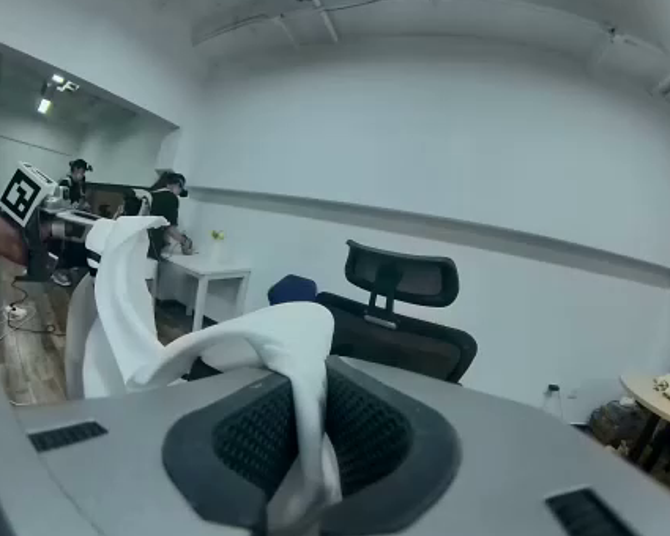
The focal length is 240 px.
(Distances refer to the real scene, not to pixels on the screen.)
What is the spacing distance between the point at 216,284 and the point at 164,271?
2.534 feet

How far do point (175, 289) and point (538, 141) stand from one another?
387.6cm

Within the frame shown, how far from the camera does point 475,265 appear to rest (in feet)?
5.396

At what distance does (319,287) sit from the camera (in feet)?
6.778

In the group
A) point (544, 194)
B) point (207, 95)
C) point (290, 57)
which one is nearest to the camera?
point (544, 194)

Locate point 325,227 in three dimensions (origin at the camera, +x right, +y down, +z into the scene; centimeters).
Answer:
(-8.0, -34.4, 201.3)

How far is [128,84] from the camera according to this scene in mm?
1483

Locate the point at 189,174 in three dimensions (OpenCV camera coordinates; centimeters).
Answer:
(-172.6, -108.4, 240.2)

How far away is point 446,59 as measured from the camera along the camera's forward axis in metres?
1.451

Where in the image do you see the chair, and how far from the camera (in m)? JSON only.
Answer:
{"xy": [404, 298], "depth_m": 0.672}

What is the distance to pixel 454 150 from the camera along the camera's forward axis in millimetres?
1526

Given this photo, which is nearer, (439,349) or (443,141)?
(439,349)

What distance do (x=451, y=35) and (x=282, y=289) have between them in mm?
2727

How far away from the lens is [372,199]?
175.4cm

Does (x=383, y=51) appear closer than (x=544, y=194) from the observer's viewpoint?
No

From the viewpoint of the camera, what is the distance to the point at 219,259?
2.126 meters

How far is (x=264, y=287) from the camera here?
2256mm

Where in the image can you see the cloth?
(308, 393)

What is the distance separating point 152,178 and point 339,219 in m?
2.899
